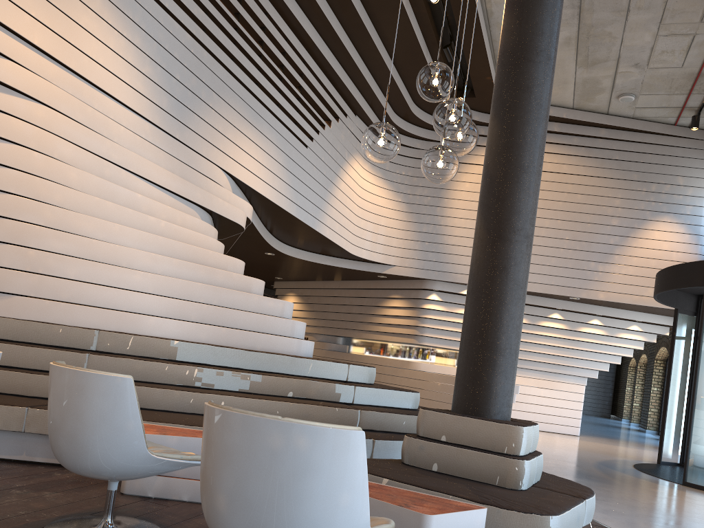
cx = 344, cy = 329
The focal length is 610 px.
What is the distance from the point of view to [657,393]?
59.2ft

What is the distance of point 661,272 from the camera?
8.39 metres

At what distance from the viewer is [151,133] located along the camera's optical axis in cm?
569

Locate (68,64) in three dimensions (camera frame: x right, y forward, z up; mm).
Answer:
(-2135, 4678, 2048)

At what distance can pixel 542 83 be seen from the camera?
383 cm

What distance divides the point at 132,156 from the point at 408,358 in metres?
8.62

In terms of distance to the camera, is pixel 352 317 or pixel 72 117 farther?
pixel 352 317

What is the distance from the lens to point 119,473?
2.61m

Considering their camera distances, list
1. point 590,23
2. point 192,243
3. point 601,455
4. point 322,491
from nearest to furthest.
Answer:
point 322,491
point 192,243
point 590,23
point 601,455

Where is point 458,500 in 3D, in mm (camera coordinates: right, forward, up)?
(569, 3024, -851)

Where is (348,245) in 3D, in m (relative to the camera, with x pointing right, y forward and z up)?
(0.07, 11.03, 1.52)

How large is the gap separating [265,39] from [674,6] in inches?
212

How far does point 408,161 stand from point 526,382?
5.21m

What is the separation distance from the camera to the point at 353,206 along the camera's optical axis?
11024 mm

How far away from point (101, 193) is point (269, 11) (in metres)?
3.88

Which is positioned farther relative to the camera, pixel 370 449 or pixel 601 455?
pixel 601 455

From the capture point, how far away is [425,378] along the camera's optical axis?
12.3m

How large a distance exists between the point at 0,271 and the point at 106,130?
1.54m

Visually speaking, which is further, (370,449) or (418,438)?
(370,449)

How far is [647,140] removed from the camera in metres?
11.4

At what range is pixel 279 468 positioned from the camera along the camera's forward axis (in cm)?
174

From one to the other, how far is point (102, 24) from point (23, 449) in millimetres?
3430

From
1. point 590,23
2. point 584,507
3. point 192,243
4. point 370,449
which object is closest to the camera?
point 584,507
